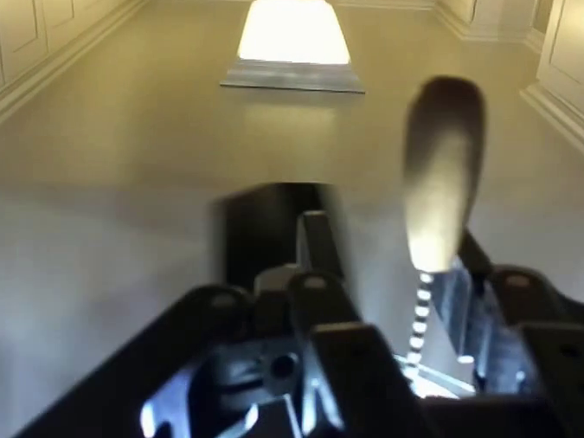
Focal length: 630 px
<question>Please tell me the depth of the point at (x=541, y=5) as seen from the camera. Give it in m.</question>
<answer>3.4</answer>
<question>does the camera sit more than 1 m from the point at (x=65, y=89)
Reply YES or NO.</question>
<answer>YES</answer>
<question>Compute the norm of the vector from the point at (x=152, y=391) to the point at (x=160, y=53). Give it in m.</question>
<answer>2.8</answer>
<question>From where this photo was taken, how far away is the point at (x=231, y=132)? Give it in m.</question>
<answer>2.0</answer>
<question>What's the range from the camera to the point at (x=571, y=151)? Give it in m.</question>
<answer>2.0</answer>
